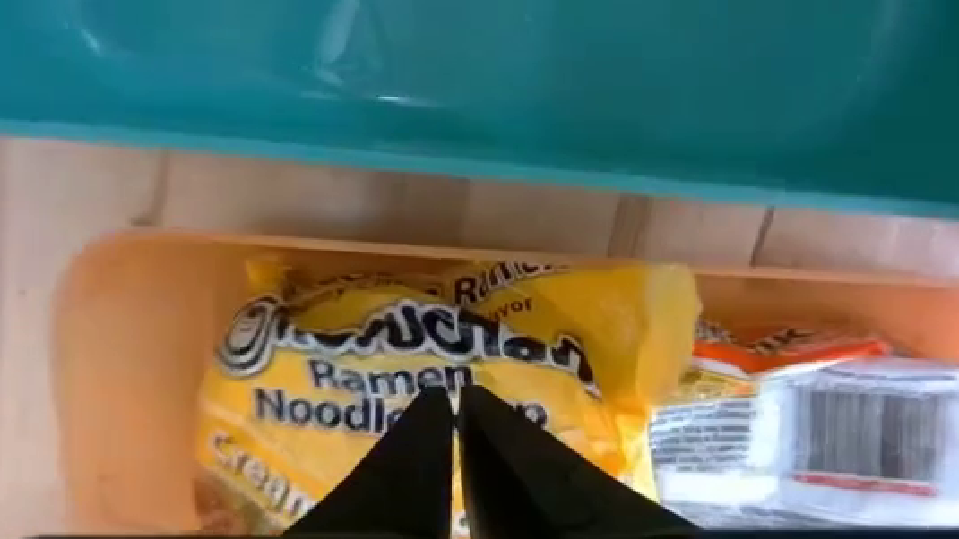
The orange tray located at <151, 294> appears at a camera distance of 18 centimetres.
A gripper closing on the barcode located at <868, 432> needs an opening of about 2 centimetres.
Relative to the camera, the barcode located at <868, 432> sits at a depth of 14 centimetres.
